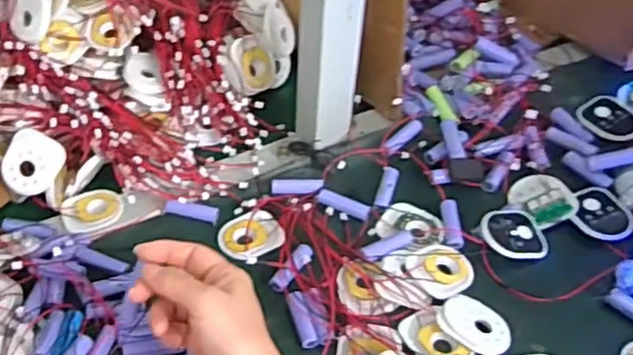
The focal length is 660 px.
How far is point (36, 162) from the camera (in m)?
0.62
